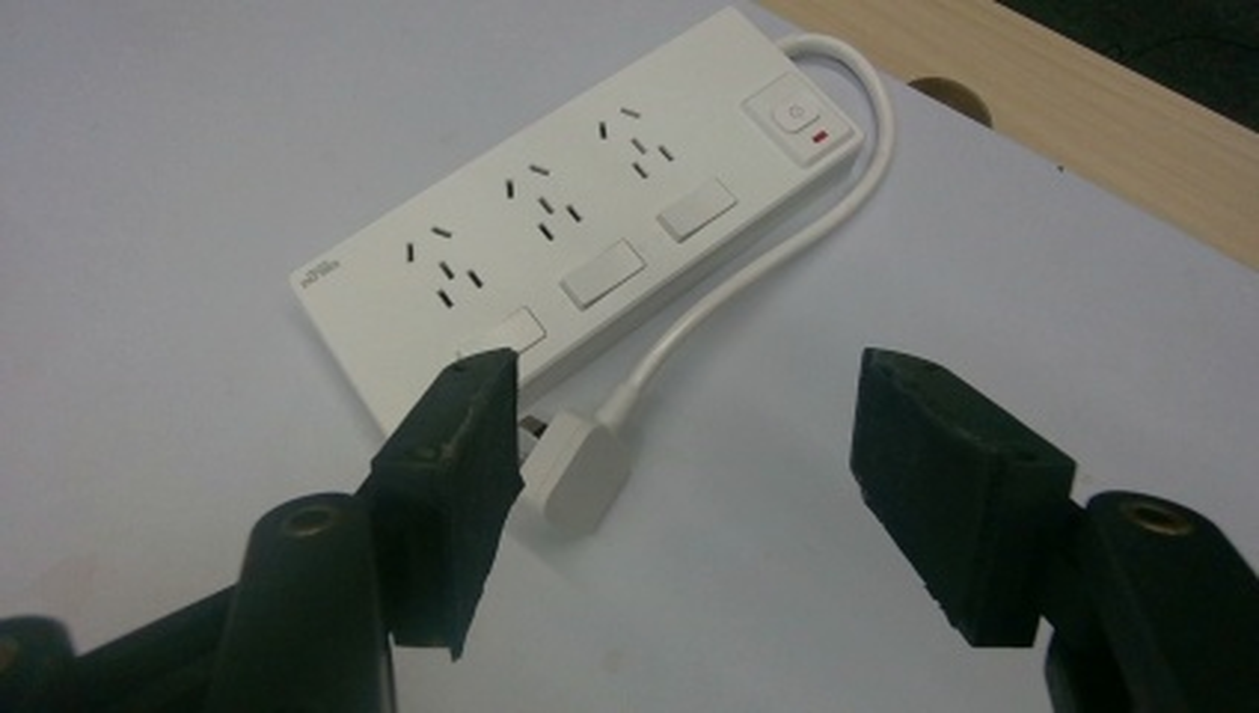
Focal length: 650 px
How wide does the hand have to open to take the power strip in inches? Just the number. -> 3
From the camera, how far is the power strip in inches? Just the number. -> 9
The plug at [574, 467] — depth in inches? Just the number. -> 8
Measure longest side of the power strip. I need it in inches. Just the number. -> 8
